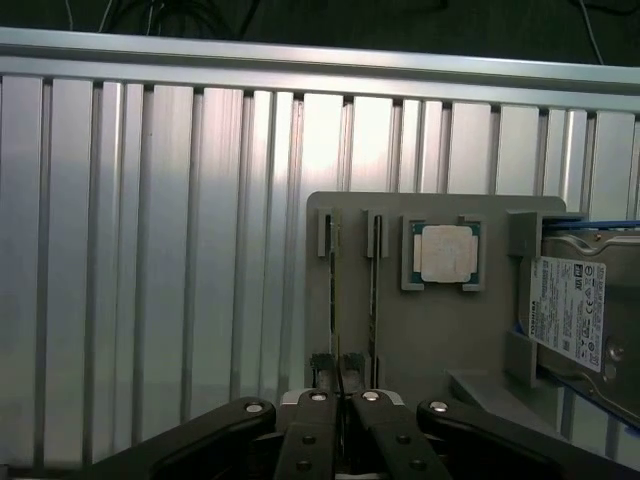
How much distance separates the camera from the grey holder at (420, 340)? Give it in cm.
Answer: 31.0 centimetres
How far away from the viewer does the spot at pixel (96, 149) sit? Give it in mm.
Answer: 316 millimetres
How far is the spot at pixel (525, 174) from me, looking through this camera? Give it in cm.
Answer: 31.6 centimetres
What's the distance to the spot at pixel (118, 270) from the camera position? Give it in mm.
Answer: 316 millimetres
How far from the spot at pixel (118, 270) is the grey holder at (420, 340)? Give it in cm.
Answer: 24.8 centimetres
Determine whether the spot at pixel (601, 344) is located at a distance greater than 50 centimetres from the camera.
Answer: No
